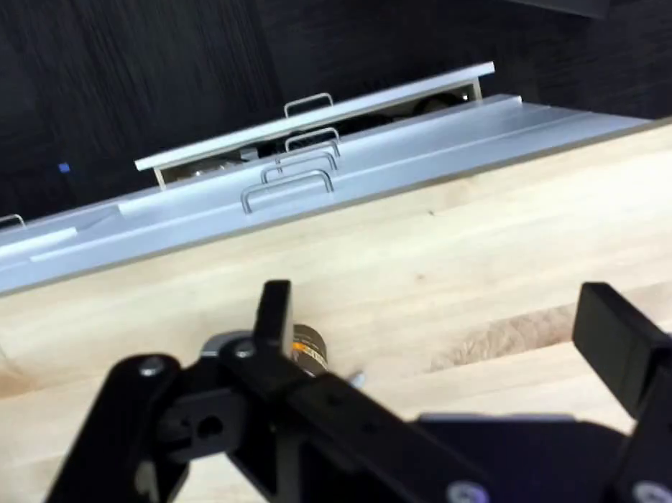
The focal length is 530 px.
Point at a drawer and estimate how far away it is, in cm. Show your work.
Pixel: (313, 119)
Edges: (137, 167), (478, 79)
Size in the image = √((478 - 137)² + (167 - 79)²) = 352 px
Physical size ≈ 75.3 cm
Depth = focal length × physical size / size in the image = 530 × 75.3 / 352 = 113.4 cm
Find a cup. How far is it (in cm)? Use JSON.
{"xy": [309, 348], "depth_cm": 50.3}
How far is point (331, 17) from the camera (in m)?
1.294
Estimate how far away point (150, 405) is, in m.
0.096
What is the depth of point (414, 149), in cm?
72.4
